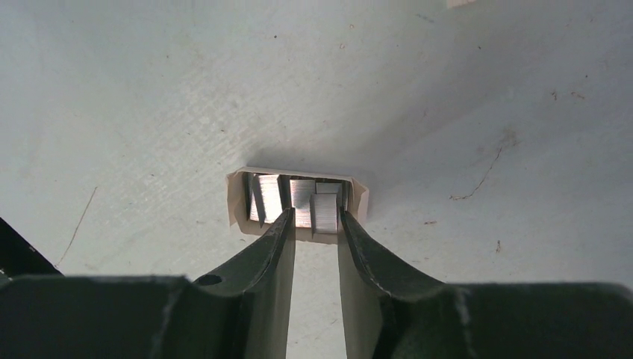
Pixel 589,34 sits 12.2 cm from the camera.
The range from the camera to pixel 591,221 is 15.1 cm.
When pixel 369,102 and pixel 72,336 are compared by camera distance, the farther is pixel 369,102.
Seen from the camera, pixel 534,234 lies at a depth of 15.8 cm.
